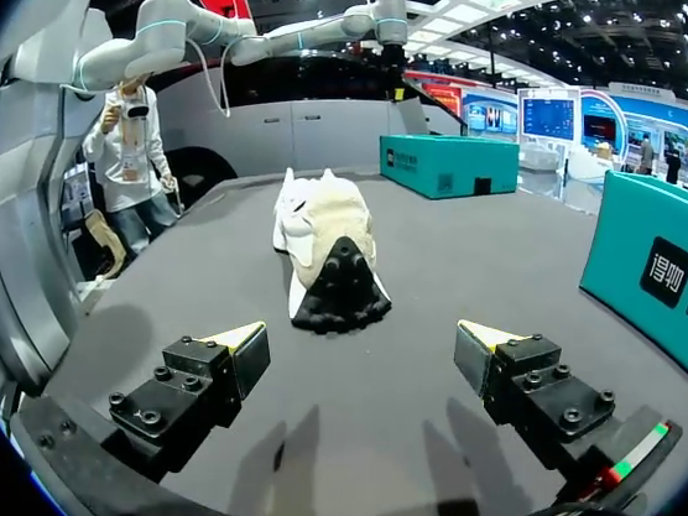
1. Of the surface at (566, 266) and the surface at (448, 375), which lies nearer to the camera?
The surface at (448, 375) is closer.
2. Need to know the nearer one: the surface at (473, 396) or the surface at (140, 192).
The surface at (473, 396), by the look of it.
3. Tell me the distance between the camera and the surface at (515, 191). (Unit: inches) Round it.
I'd say 24 in.
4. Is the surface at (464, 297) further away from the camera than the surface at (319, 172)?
no
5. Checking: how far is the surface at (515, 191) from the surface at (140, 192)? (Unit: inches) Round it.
Somewhere around 65 in.
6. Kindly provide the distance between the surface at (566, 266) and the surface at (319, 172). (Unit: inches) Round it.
About 37 in, straight-line.
